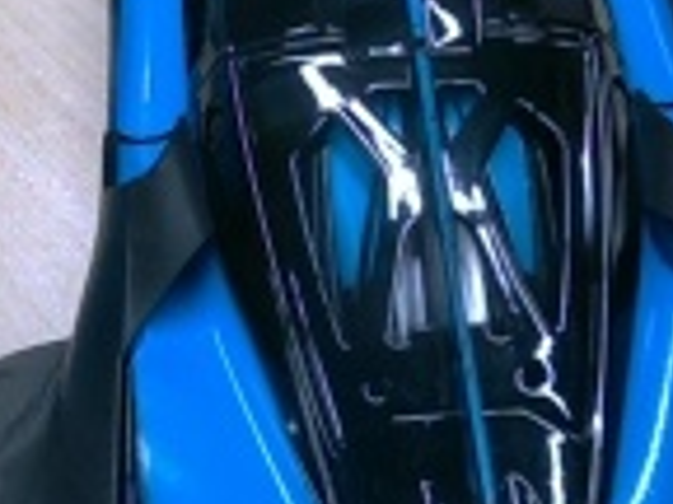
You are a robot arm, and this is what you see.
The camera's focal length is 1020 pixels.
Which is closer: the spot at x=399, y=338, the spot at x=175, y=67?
The spot at x=399, y=338.
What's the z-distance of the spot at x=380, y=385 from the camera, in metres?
Roughly 0.082 m.
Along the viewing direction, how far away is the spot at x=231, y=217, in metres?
Roughly 0.092 m.
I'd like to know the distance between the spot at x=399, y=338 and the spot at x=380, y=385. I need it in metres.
Roughly 0.004 m.
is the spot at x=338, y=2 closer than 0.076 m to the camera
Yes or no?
No.
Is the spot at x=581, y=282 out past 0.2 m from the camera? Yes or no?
No.
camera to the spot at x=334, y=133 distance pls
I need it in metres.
Roughly 0.092 m.
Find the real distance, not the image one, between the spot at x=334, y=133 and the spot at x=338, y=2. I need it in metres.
Roughly 0.014 m.
